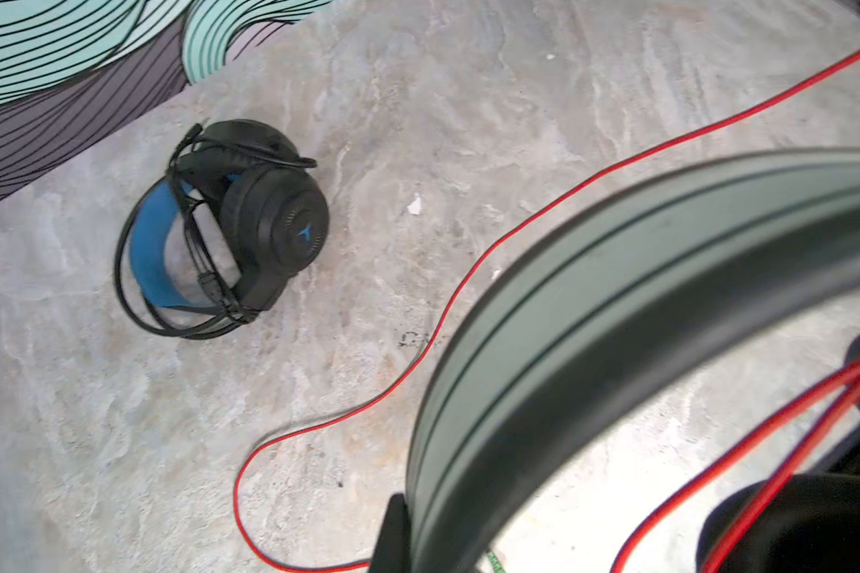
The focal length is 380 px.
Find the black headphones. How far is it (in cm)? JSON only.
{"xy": [243, 166], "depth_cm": 34.5}
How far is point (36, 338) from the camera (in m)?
0.411
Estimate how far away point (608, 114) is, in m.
0.439
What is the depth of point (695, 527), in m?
0.320
